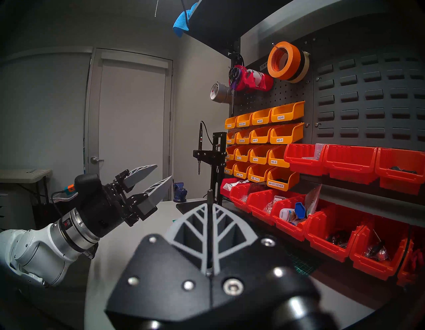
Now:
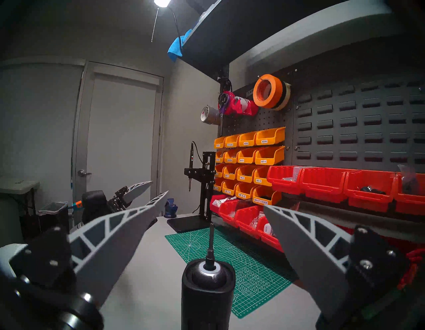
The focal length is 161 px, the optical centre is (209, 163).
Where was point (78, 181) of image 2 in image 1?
[90, 168]
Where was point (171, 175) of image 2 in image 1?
[182, 160]
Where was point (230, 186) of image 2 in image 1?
[242, 168]
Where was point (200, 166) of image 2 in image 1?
[210, 148]
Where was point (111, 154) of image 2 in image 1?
[123, 141]
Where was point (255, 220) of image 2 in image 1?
[269, 205]
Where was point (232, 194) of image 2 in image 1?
[244, 177]
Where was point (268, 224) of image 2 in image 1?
[284, 209]
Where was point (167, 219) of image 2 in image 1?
[176, 204]
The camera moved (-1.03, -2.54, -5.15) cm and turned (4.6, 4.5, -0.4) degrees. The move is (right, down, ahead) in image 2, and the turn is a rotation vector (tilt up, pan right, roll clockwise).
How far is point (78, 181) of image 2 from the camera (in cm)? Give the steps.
Match in image 1: (90, 168)
Lens distortion: too large to triangulate
Estimated depth ≈ 183.3 cm
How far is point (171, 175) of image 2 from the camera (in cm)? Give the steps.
Match in image 1: (182, 160)
Lens distortion: small
With the camera's turn undone = (182, 160) rotated by (-4.6, -4.5, 0.4) degrees = (169, 173)
Disparity in x = 169 − 171 = -2 px, too small to triangulate
Estimated depth ≈ 200.6 cm
